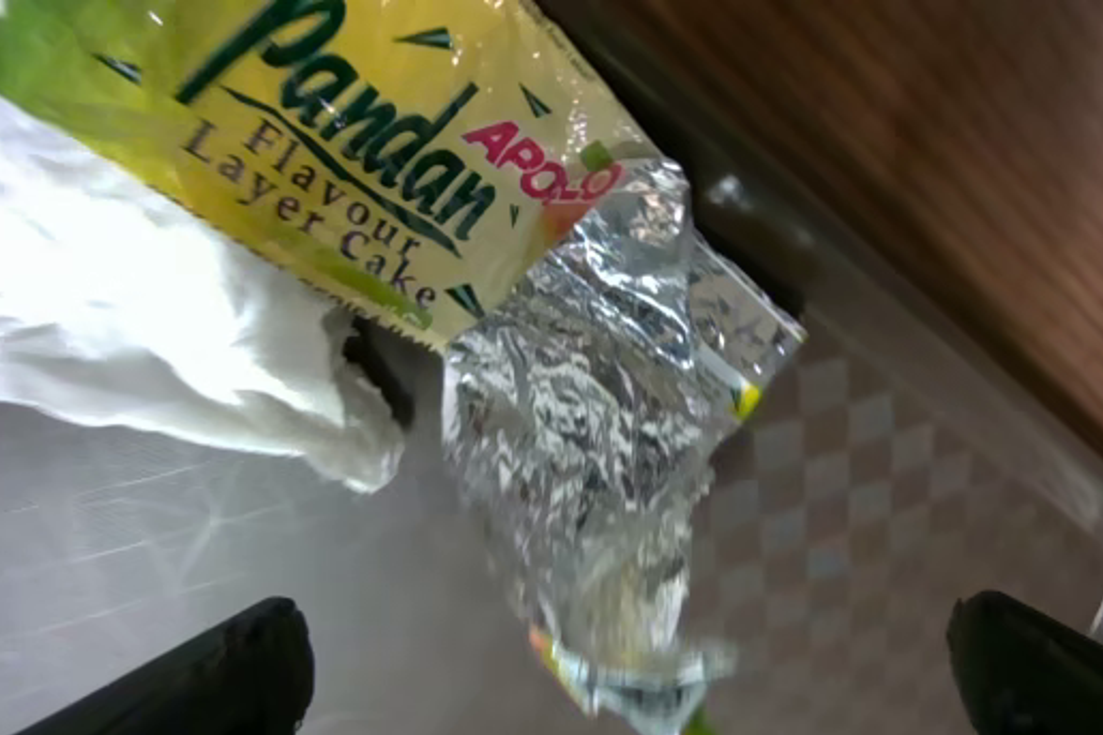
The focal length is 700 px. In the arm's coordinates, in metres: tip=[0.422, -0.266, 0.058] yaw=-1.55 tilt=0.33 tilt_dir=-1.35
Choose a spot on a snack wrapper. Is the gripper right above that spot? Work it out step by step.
Snack wrapper: at (395, 138)
Spot straight below the gripper: (555, 495)
Error right in the image ≈ -0.021 m
Error up in the image ≈ 0.062 m
Image right, in the arm's axes = (cos(yaw), sin(yaw)) = (cos(-1.55), sin(-1.55)) = (0.021, -1.000)
Image up, in the arm's axes = (-sin(yaw), cos(yaw)) = (1.000, 0.021)
Move = error right × image right + error up × image up = -0.021 × (0.021, -1.000) + 0.062 × (1.000, 0.021) = (0.062, 0.022) m
Target = tip + move = (0.422, -0.266) + (0.062, 0.022) = (0.484, -0.244) m
Length of the move = √(0.062² + 0.022²) = 0.066 m
Lined up (within 0.02 m)? 0.066 ≥ 0.02, so no
